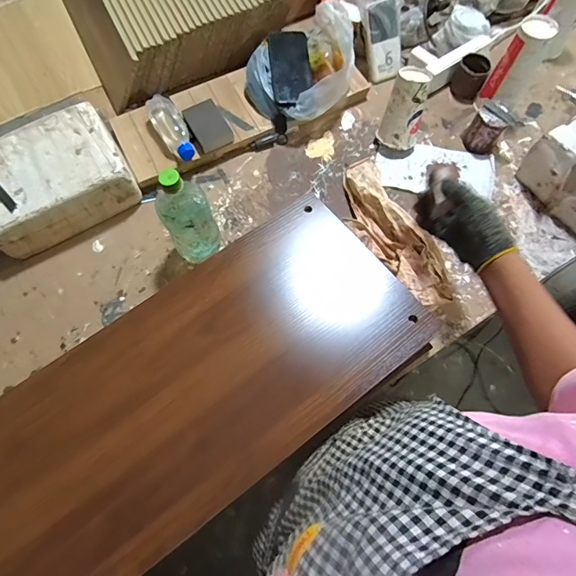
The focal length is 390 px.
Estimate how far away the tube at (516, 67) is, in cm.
74.3
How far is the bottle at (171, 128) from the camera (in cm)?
75.6
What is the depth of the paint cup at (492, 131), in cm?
75.3
